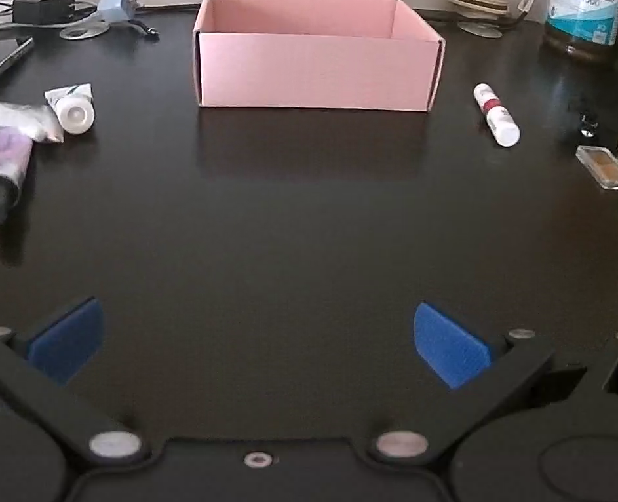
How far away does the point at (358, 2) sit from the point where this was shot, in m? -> 0.39 metres, roughly.
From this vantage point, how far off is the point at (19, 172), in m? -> Roughly 0.23 metres from the viewpoint.
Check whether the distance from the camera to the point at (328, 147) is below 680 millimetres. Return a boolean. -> true
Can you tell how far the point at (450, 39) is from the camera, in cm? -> Maybe 50 centimetres.
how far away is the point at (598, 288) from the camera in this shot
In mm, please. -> The point at (598, 288) sits about 227 millimetres away.
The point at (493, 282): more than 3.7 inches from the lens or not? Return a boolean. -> true
